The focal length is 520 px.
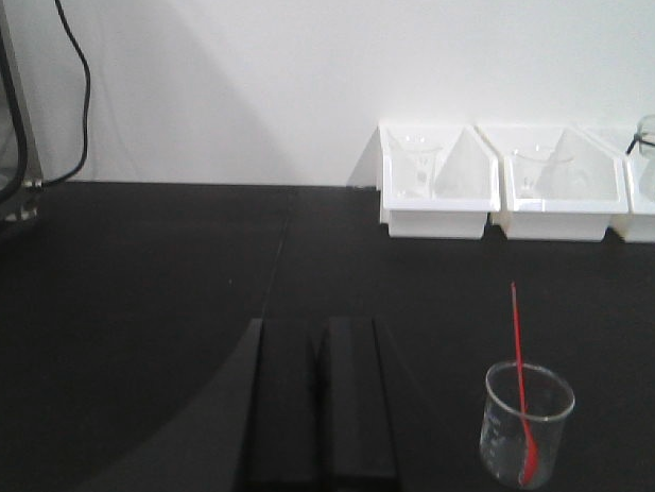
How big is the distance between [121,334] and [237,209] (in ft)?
1.069

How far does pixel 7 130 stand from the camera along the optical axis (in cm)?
72.2

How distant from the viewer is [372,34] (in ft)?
2.653

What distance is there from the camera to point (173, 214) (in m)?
0.802

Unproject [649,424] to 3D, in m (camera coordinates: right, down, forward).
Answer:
(0.259, 0.143, 0.438)

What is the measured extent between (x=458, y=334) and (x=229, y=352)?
0.229 m

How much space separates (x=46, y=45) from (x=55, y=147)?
6.65 inches

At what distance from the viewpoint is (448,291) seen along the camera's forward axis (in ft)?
2.012

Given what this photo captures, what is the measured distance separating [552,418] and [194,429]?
0.324 m

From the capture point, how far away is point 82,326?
54.3 cm

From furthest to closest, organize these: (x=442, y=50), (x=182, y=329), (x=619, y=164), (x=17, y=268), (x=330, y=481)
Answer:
(x=442, y=50), (x=619, y=164), (x=17, y=268), (x=182, y=329), (x=330, y=481)

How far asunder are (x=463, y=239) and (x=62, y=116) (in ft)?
2.241

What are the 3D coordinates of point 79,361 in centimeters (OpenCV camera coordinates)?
(-23.2, 10.8, 49.5)

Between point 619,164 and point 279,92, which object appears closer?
point 619,164

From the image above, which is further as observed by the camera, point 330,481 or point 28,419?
point 28,419

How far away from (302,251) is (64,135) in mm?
498

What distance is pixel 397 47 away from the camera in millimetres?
816

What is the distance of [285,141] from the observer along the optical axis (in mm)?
888

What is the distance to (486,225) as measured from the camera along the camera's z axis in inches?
30.09

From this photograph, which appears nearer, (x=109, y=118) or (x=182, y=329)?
(x=182, y=329)

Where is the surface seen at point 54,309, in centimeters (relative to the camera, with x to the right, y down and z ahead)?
(-29.6, 6.9, 57.1)

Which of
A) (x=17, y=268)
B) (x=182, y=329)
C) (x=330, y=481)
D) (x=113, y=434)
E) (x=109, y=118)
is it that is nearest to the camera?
(x=330, y=481)

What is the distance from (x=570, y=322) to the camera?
56.4 centimetres
